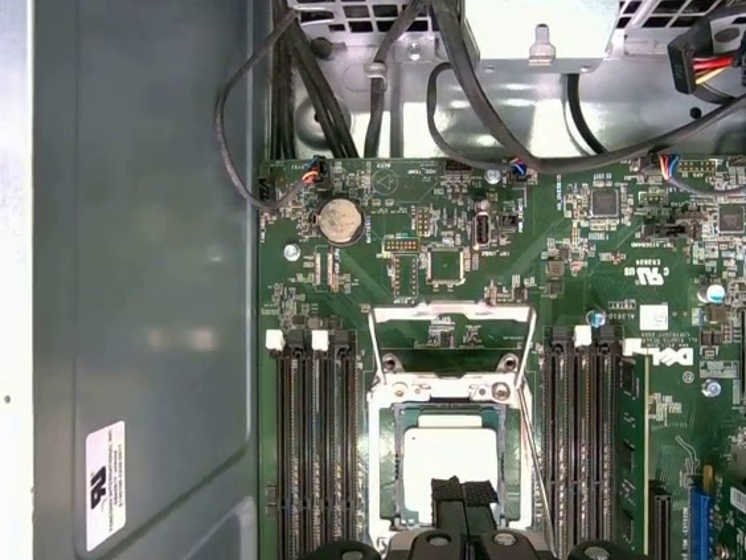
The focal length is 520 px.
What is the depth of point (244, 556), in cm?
24.2
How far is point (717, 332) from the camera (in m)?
0.24
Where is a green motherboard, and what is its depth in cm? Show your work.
Location: (606, 283)
Edge pixels: (260, 378), (744, 382)
Apparent size = √((744 − 260)² + (382 − 378)²) = 484 px
Real size ≈ 22.6 cm
Distance = focal length × real size ÷ apparent size = 520 × 22.6 ÷ 484 = 24.3 cm
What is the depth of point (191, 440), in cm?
18.7
